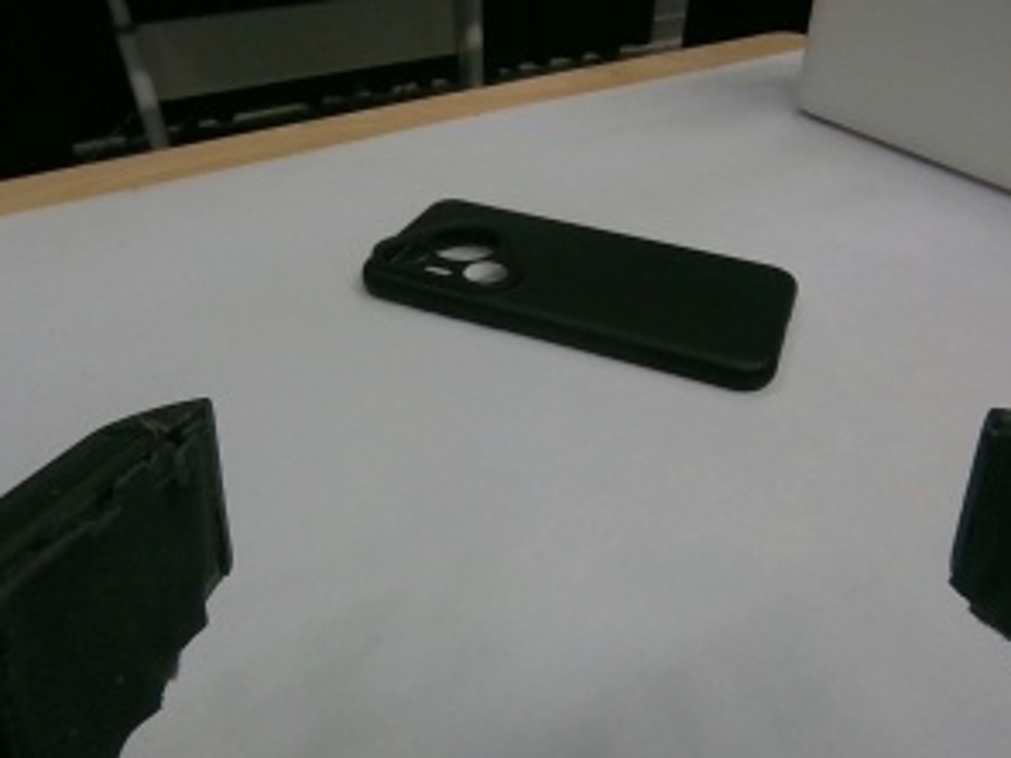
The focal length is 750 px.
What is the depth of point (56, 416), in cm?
24.0
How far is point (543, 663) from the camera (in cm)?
17.9
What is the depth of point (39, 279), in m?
0.303
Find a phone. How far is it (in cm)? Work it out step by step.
Pixel: (673, 310)
Endpoints: (389, 236), (782, 335)
Size in the image = sqrt((782 - 389)^2 + (335 - 236)^2) = 405 px
True size: about 16.0 cm
Depth = focal length * true size / size in the image = 750 * 16.0 / 405 = 29.6 cm
